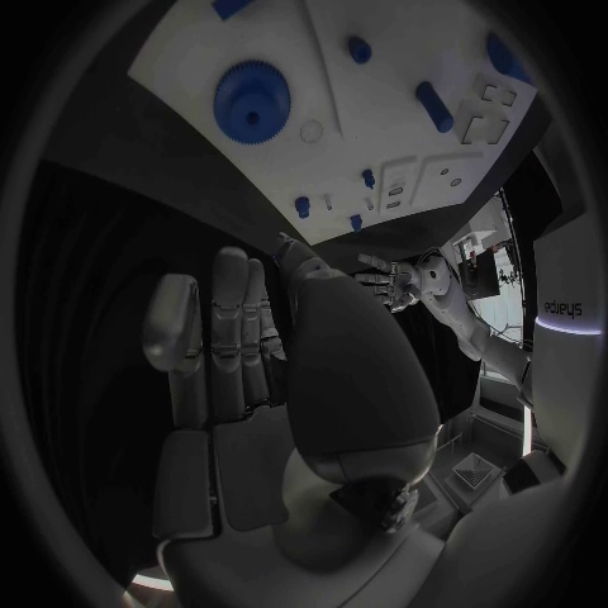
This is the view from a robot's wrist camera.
### How far is point (250, 203) from where the picture was taken, in millimetres? Just the number.
223

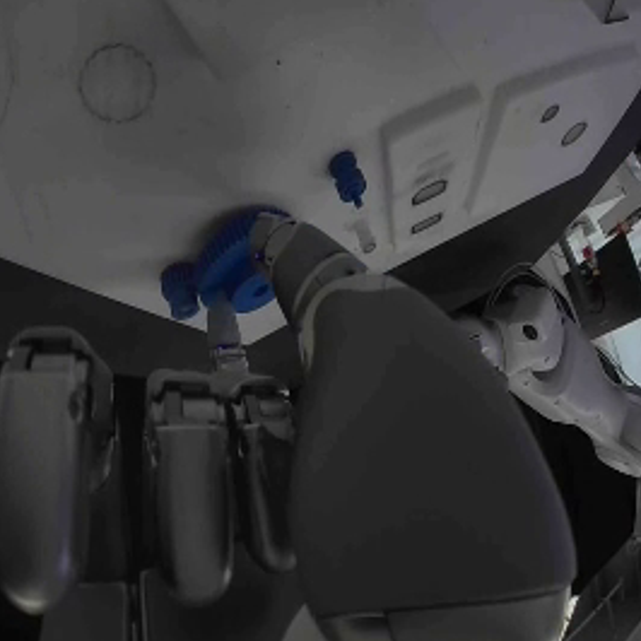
### How far is the gear located at (210, 273) from where the picture was taken, in millimetres? Just the number.
154

